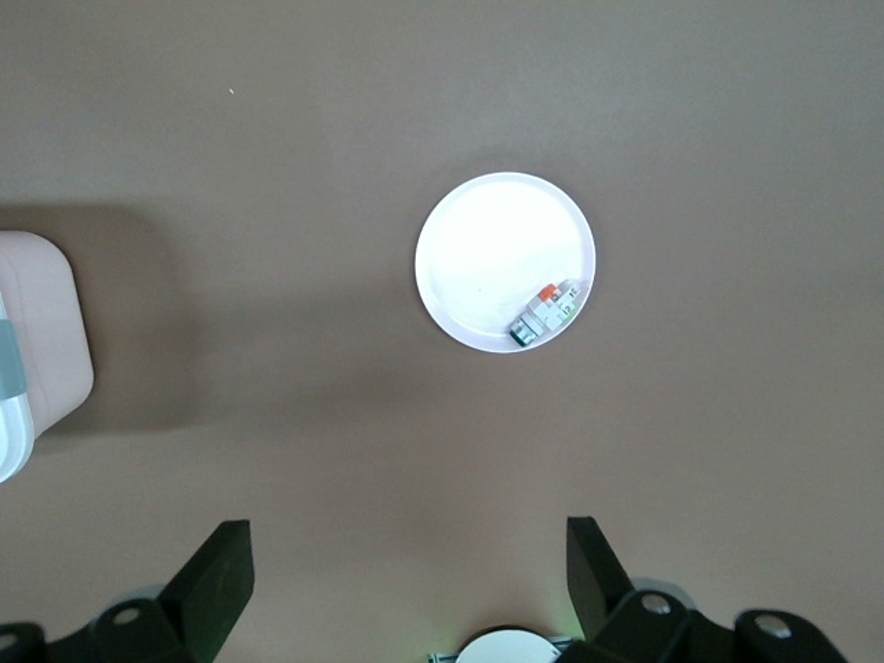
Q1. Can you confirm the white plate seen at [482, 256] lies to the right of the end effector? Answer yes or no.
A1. yes

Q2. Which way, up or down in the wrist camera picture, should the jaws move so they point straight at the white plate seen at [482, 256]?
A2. up

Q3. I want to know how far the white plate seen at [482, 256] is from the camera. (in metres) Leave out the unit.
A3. 0.560

